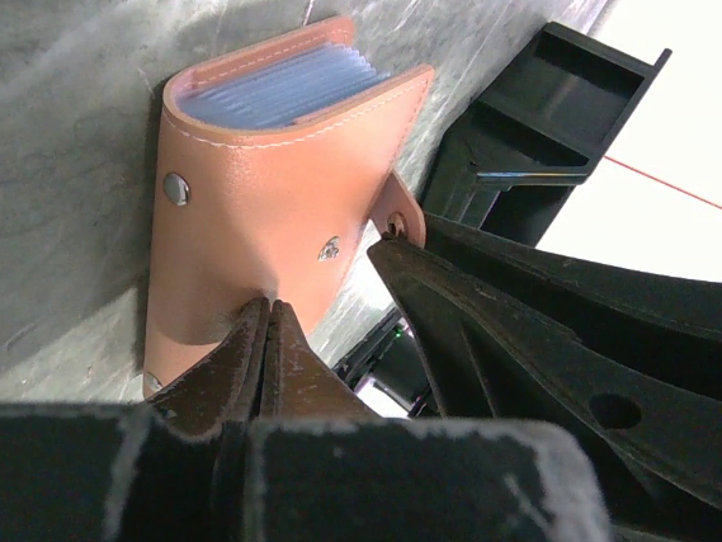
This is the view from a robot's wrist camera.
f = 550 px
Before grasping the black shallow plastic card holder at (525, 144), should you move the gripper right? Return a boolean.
true
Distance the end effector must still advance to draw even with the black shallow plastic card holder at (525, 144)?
16.0 centimetres
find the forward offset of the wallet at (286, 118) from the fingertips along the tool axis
1.0 centimetres
